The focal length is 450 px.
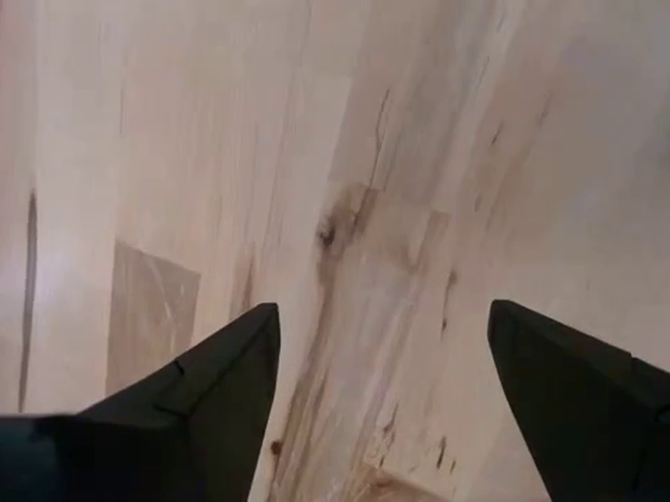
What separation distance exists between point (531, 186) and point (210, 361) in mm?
113

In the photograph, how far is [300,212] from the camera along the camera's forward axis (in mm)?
168

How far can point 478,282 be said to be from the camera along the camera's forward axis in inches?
6.11

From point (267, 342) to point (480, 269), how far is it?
0.289 feet

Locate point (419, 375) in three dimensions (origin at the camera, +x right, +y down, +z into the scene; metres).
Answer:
(0.032, 0.048, 0.173)

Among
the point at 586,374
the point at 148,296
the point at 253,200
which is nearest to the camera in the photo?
the point at 586,374

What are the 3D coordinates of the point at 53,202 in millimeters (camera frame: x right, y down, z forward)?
(-127, -22, 204)

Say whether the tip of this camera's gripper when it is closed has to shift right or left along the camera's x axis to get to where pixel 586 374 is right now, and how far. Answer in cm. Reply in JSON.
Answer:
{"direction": "right", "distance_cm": 2.8}

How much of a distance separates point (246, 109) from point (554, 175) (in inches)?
4.18

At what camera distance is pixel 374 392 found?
0.181m

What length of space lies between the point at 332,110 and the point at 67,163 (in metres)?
0.122

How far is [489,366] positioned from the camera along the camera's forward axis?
0.163 m

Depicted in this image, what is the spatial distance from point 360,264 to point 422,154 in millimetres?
45

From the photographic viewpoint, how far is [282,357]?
0.190m

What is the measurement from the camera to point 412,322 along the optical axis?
0.167m

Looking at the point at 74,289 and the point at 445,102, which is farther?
the point at 74,289

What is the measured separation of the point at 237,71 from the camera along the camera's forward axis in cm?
15.9

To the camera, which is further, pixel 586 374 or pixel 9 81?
pixel 9 81

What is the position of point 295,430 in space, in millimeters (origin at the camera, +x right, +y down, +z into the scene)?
(-17, 79, 199)

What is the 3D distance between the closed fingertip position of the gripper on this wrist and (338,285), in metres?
0.064

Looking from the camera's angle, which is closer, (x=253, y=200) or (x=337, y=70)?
(x=337, y=70)

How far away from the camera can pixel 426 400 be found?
6.89 inches

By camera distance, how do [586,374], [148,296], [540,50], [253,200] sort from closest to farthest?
[586,374] < [540,50] < [253,200] < [148,296]

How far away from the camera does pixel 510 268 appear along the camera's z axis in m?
0.150

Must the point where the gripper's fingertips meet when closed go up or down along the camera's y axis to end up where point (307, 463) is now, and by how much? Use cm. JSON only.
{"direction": "down", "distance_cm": 7.8}

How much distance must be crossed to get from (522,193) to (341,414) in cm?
11.4

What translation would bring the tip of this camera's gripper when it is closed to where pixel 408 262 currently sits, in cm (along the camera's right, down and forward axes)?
(1.5, -1.4, 5.1)
